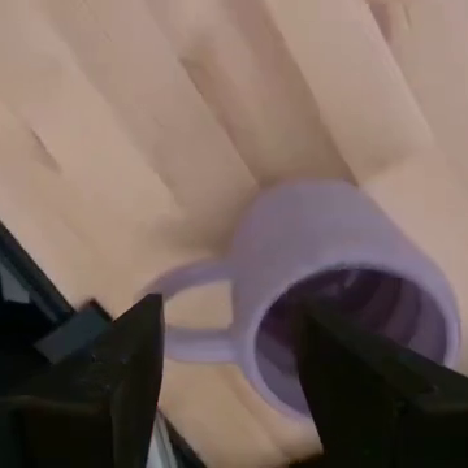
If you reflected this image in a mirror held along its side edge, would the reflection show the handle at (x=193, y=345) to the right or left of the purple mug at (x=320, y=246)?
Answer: right
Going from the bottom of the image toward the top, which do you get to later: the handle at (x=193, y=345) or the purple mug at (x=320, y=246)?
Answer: the purple mug
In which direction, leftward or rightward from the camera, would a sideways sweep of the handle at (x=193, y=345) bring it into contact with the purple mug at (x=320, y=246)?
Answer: rightward
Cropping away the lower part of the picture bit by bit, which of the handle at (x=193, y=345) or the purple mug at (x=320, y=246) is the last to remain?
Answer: the purple mug
